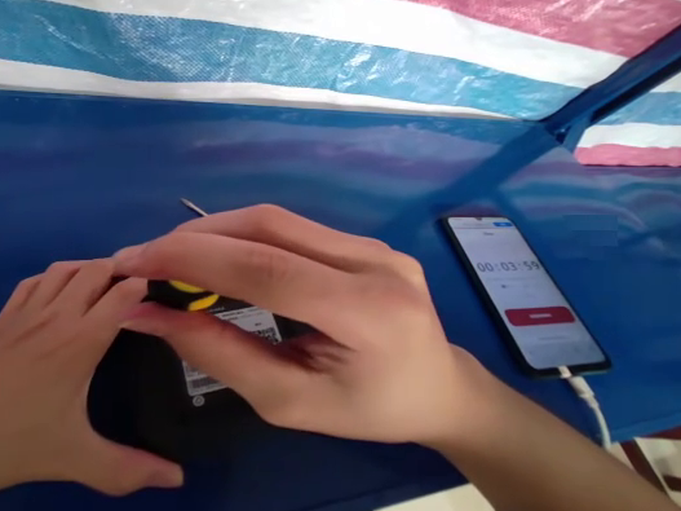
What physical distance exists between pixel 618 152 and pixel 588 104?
0.326 metres

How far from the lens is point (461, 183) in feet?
2.228

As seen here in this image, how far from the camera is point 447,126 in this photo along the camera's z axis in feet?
1.904

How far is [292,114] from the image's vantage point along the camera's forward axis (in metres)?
0.457

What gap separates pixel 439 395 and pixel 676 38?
21.82 inches

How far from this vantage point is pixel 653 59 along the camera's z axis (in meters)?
0.464

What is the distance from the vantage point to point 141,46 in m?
0.278

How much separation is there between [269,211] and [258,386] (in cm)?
6.4

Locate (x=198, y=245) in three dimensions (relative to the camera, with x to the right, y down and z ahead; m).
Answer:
(-0.035, -0.003, 0.096)

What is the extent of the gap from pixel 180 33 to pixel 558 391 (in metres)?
0.460

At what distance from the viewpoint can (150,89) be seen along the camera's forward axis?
0.324m

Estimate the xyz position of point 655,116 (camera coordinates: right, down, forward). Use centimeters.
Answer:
(47.9, -29.2, 69.3)

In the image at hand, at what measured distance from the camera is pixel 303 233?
0.118 m

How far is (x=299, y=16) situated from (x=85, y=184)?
0.348 meters

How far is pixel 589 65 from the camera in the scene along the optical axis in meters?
0.472

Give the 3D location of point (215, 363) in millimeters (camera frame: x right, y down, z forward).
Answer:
(-36, 39, 121)

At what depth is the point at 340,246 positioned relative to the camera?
122 mm

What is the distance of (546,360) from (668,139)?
75.0 cm
